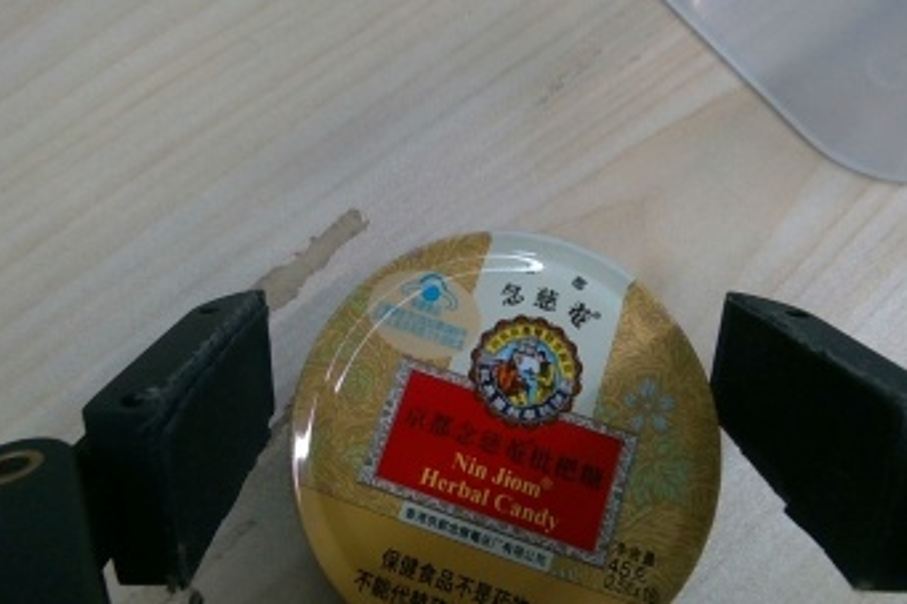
the red label_width = 1.4 cm
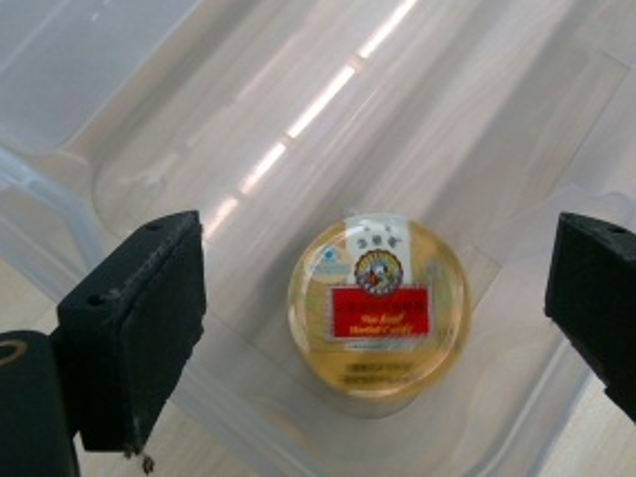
the round gold candy tin_width = 6.8 cm
